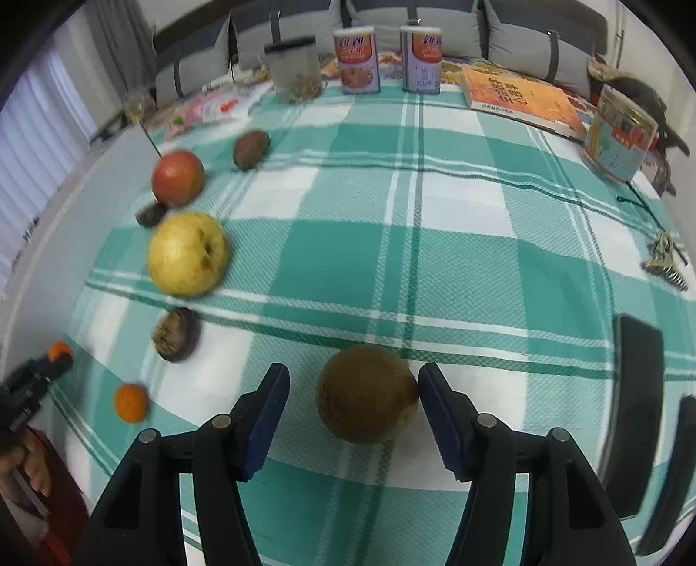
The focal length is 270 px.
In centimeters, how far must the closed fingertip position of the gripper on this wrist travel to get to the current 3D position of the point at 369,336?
3.6

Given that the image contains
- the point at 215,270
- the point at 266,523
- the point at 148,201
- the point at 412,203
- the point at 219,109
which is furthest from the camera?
the point at 219,109

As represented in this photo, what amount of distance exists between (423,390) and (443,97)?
42.2cm

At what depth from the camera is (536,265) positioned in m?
0.165

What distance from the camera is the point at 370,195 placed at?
0.707ft

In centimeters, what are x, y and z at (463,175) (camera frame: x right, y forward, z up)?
(10.5, 21.6, 11.7)

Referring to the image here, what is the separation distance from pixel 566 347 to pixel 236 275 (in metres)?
0.247

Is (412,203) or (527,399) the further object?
(412,203)

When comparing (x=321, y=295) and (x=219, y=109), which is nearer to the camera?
(x=321, y=295)

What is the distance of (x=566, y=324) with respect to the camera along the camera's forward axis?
0.465ft

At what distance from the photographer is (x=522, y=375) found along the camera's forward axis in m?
0.134

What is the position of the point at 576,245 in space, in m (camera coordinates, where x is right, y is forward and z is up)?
(0.194, 0.167, 0.046)

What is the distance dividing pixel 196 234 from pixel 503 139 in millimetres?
336

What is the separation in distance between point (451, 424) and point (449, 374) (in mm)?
74

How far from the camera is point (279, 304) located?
0.179m

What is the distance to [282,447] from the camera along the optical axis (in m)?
0.136

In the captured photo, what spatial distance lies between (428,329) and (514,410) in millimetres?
74

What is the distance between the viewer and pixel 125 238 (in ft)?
0.845

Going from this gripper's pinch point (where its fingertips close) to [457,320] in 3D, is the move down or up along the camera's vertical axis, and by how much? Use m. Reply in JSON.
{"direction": "up", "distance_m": 0.024}

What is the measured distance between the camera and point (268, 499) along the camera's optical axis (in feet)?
0.396

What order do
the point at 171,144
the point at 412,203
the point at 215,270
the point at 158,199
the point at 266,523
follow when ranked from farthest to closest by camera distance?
the point at 171,144 → the point at 158,199 → the point at 412,203 → the point at 215,270 → the point at 266,523

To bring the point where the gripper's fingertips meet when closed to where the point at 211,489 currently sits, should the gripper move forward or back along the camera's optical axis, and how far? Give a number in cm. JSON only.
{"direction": "back", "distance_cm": 8.2}

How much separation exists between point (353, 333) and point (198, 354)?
0.114 m

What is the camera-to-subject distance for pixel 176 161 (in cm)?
21.1

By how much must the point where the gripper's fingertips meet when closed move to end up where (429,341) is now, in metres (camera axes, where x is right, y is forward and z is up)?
(0.046, 0.025, 0.011)

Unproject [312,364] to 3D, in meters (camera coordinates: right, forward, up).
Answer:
(-0.024, 0.157, -0.039)
